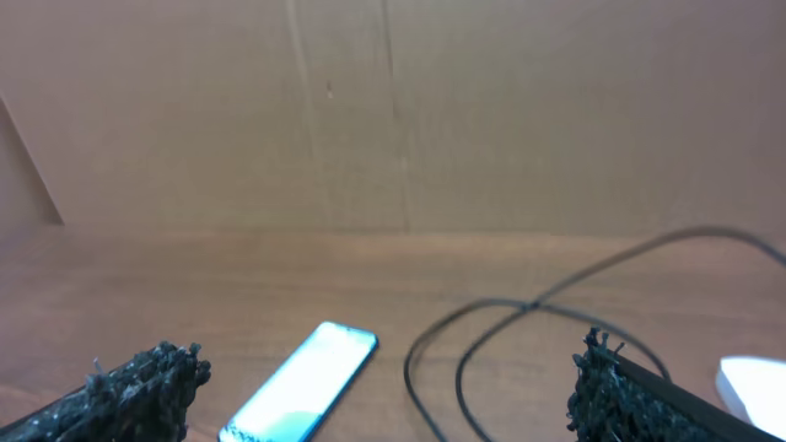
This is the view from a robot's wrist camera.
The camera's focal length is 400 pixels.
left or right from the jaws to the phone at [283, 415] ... left
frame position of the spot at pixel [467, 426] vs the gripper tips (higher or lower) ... lower
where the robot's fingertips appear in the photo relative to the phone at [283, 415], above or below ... above
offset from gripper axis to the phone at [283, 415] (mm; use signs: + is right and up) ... (-94, -229)
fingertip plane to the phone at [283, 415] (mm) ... 172
